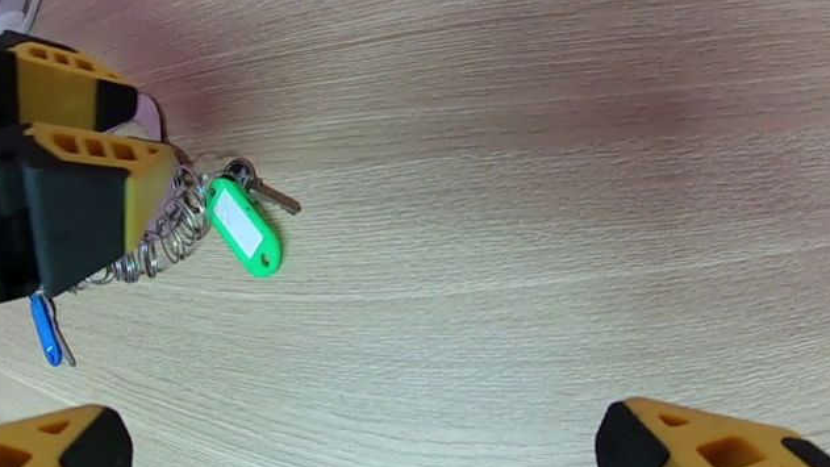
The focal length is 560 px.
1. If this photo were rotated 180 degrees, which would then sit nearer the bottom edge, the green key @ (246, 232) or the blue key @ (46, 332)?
the green key
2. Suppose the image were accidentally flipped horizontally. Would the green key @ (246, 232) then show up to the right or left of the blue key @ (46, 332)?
left
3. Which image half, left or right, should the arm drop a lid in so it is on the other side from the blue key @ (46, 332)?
right
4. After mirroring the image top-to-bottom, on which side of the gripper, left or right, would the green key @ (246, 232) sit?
left
